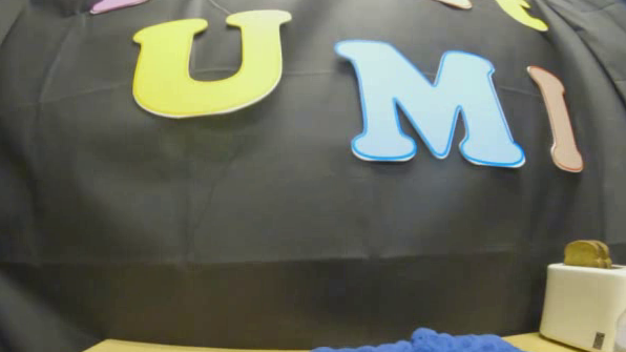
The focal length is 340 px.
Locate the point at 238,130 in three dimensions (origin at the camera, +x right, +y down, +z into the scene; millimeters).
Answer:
(-130, -97, 604)

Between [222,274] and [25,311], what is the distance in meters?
0.441

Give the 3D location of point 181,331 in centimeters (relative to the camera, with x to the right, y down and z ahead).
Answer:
(-23.3, 31.1, 50.5)

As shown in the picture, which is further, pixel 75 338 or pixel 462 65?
pixel 462 65

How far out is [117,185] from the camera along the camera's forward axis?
0.539 metres

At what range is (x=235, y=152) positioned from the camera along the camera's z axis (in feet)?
1.938

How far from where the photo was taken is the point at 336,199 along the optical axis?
0.594m

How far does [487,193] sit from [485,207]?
1.28 inches

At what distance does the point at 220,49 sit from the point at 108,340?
0.725 m

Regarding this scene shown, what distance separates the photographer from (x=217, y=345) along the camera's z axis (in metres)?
0.507

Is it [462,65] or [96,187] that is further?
[462,65]

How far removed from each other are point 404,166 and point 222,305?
444 mm

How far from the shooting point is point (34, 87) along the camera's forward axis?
1.841 ft

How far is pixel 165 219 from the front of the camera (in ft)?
1.768

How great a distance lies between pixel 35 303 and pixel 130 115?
0.482 m

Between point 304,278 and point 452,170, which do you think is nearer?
point 304,278

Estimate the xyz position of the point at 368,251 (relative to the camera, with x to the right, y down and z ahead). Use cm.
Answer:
(10.0, 14.6, 57.6)

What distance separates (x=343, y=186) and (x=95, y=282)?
0.503 metres

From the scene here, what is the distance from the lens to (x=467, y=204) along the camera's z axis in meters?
0.621

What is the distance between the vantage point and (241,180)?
57.8cm

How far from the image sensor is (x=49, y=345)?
17.36 inches
